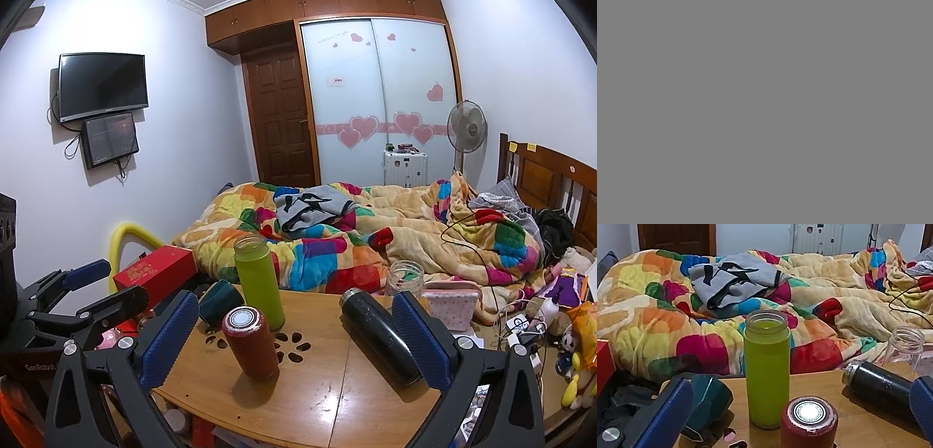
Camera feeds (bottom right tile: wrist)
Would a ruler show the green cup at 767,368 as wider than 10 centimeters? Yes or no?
No
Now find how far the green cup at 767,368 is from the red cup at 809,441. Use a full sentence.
The red cup at 809,441 and the green cup at 767,368 are 11.8 centimeters apart.
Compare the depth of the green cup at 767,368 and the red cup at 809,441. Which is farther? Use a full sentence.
As for the green cup at 767,368 and the red cup at 809,441, the farther away is the green cup.
